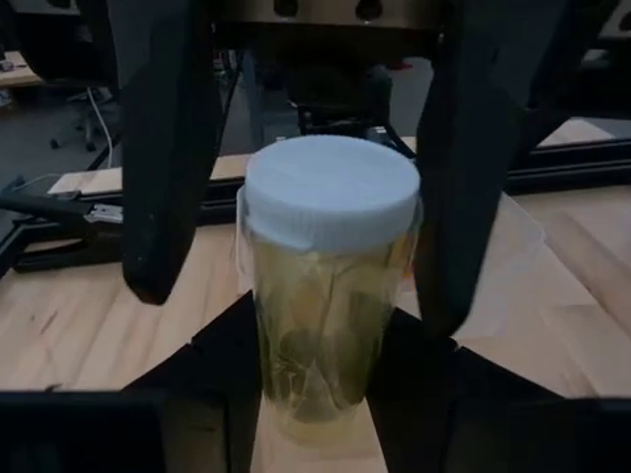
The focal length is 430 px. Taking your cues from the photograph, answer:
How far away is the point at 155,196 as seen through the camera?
0.226ft

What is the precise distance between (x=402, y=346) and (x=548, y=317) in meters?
0.29

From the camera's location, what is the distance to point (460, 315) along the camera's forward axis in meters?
0.07

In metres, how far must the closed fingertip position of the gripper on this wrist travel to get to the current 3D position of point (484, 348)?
0.23

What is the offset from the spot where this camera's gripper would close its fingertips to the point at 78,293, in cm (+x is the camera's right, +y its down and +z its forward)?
(-21.9, 3.2, 26.3)

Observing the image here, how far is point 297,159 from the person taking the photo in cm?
7.1

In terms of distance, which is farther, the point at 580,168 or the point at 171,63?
the point at 580,168

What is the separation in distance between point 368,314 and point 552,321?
0.983 feet

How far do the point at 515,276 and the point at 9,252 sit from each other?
0.48 metres

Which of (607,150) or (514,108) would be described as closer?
(514,108)

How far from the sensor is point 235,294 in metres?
0.36

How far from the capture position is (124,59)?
0.07 metres

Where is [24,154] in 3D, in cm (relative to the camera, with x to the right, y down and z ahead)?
(-215.8, -61.1, 296.4)

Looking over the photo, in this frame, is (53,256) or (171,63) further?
(53,256)

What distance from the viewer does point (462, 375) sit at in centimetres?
6.6

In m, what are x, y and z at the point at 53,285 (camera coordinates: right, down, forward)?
(-0.250, 0.047, 0.384)

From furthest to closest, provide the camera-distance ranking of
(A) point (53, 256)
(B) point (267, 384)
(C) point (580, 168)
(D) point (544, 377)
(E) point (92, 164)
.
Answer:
(E) point (92, 164) → (C) point (580, 168) → (A) point (53, 256) → (D) point (544, 377) → (B) point (267, 384)

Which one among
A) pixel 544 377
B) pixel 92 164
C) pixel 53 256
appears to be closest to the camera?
pixel 544 377

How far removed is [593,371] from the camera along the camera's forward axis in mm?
285

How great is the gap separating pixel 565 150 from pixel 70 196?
0.58 metres

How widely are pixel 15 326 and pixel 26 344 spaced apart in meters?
0.03

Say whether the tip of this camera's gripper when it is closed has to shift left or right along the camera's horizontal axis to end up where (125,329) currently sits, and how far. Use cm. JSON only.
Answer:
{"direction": "left", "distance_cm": 15.5}

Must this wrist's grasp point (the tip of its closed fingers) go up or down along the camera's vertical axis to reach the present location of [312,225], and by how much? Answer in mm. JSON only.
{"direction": "up", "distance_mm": 22}

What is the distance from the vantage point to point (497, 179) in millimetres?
73

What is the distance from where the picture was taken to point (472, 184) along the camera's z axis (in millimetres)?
72

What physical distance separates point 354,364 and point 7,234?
1.586 feet

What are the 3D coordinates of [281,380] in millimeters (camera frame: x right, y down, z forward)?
(-7, 28, 83)
